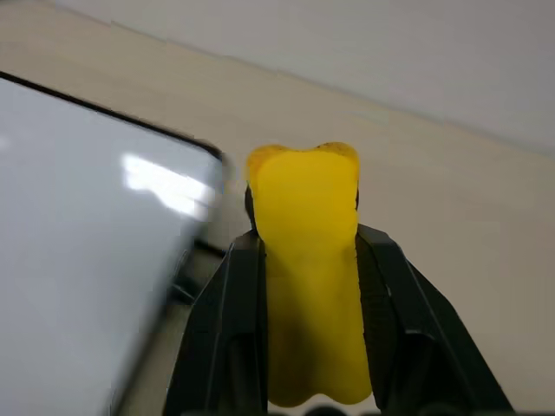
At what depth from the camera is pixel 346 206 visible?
93mm

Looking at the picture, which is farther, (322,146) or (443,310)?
(322,146)

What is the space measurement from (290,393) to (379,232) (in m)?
0.047

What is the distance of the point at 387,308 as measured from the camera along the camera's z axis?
6.9 cm

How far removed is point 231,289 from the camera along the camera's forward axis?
0.230 feet

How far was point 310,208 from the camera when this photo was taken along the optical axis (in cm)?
9.1

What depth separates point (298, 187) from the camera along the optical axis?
0.093 meters

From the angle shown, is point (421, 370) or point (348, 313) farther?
point (348, 313)

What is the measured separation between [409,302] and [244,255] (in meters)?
0.037

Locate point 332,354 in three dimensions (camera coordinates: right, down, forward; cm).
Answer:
(1.5, 3.8, 8.8)

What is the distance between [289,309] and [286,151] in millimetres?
44

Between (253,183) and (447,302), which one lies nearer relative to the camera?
(447,302)

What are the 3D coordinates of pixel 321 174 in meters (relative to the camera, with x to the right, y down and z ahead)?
(0.013, -0.009, 0.094)

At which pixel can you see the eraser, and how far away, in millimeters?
[305,261], 89 millimeters

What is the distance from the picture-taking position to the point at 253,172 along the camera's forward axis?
0.098 metres

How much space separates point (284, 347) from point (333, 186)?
1.72 inches

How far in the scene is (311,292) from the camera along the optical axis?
89 mm

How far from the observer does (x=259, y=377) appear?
6.6 centimetres
